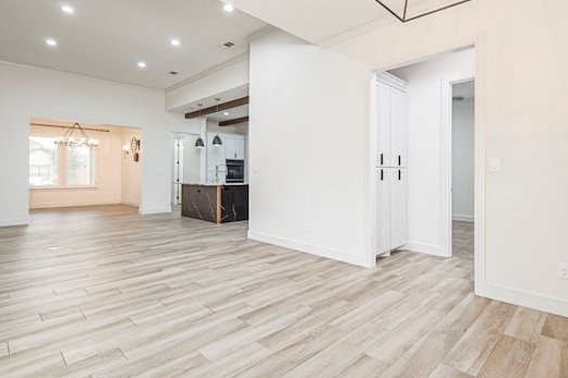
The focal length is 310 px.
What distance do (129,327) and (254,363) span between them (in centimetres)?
106

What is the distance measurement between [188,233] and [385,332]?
4.49m

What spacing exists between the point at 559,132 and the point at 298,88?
3076mm

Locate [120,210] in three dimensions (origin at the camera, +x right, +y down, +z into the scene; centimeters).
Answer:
(-483, 63, 955)

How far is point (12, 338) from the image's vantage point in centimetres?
222

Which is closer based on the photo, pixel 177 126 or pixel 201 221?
pixel 201 221

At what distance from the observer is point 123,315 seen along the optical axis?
8.31 feet

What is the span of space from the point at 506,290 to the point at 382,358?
1556 mm

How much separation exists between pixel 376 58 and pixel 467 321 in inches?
110

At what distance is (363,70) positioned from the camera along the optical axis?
3.61 m

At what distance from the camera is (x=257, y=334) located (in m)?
2.17

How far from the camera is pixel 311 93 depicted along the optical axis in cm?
425

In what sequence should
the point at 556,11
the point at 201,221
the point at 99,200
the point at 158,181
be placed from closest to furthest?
the point at 556,11 < the point at 201,221 < the point at 158,181 < the point at 99,200

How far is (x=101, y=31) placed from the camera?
16.8 ft

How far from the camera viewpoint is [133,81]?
315 inches

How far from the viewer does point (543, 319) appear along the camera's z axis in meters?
2.28

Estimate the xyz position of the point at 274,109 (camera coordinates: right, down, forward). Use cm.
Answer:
(-14, -126, 486)

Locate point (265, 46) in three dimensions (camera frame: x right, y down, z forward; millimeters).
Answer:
(-286, -2296, 4918)

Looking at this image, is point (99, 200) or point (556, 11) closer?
point (556, 11)

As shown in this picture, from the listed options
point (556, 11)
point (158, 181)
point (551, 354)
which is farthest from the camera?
point (158, 181)

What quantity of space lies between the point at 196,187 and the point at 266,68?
396cm

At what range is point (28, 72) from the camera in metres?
7.02

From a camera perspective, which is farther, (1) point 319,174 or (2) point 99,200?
(2) point 99,200
